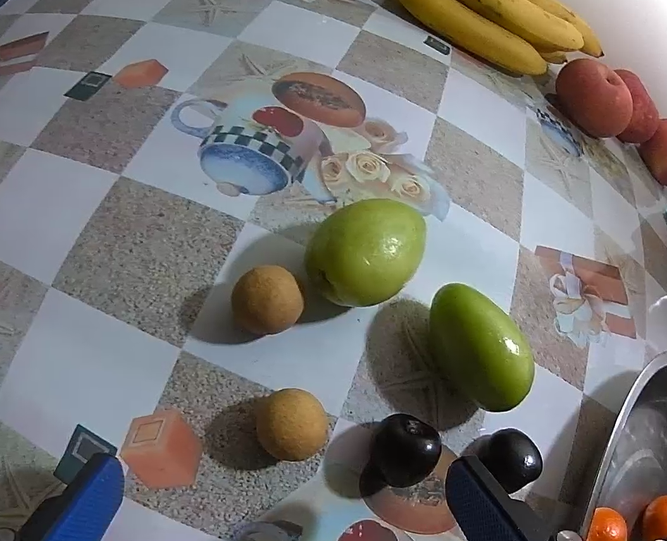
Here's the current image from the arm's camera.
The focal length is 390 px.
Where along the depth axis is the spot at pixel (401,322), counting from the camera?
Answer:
Roughly 16.6 centimetres.
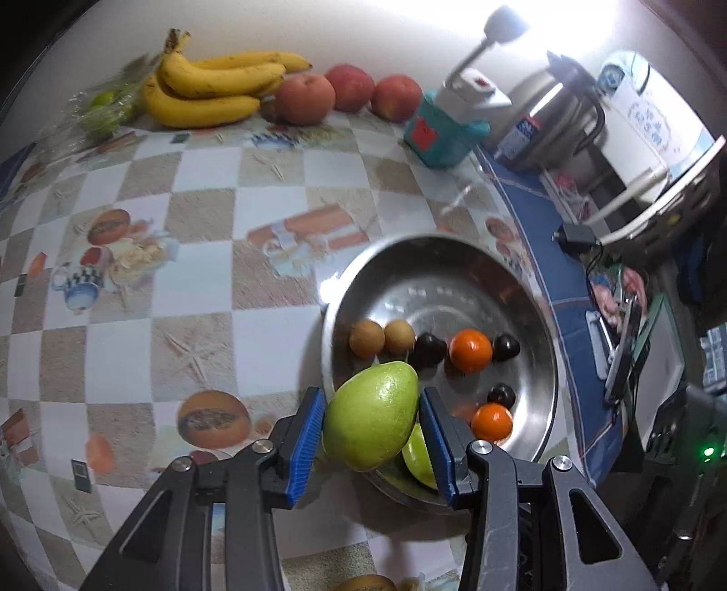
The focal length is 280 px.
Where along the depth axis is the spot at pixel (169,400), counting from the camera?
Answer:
Roughly 15.0 centimetres.
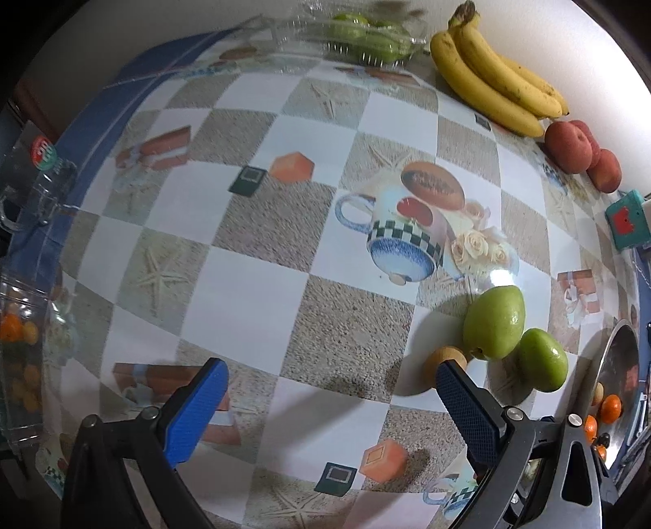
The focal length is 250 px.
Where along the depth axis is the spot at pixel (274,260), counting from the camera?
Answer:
Roughly 14.6 centimetres.
